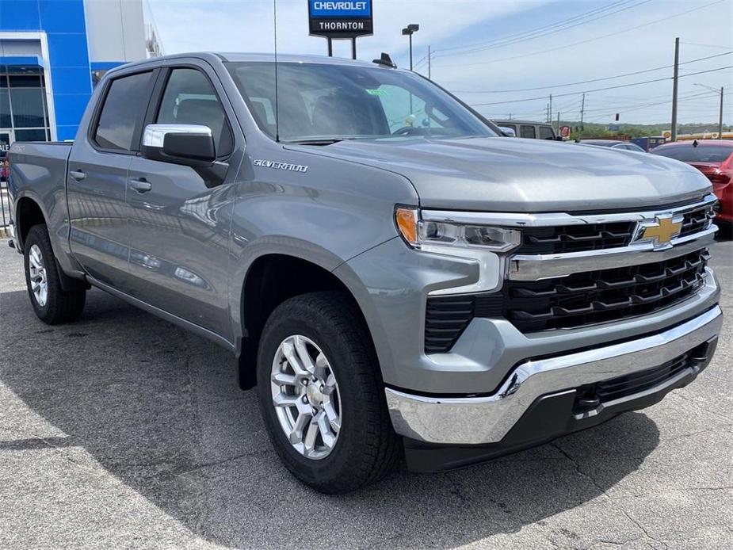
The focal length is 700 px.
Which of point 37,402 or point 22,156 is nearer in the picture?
point 37,402

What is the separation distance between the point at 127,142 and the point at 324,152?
6.23ft

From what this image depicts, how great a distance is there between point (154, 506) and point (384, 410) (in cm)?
107

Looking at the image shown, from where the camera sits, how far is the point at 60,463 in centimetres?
331

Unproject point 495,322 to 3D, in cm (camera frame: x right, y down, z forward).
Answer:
(44, 16, 239)

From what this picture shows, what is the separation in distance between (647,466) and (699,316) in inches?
28.8

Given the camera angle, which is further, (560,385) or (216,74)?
(216,74)

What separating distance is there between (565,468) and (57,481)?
7.51 ft

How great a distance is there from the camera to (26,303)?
22.0ft

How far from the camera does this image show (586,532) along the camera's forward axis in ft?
8.80

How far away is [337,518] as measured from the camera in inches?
111

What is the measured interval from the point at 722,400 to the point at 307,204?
2.77 m

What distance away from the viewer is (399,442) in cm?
276

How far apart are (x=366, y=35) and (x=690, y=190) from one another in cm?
2125

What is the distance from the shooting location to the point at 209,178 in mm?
3400

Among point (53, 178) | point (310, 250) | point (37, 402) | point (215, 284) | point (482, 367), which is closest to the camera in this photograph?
point (482, 367)

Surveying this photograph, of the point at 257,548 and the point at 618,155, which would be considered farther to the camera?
the point at 618,155

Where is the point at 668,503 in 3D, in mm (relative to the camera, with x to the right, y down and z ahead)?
(1237, 936, 2879)

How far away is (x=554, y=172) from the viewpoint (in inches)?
102

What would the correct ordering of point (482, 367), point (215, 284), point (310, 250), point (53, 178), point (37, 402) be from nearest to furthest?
point (482, 367) < point (310, 250) < point (215, 284) < point (37, 402) < point (53, 178)

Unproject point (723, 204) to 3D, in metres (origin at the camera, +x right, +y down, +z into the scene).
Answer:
(5.32, -1.06, 10.46)

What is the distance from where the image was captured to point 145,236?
397 centimetres

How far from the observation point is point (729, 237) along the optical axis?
11.4 m
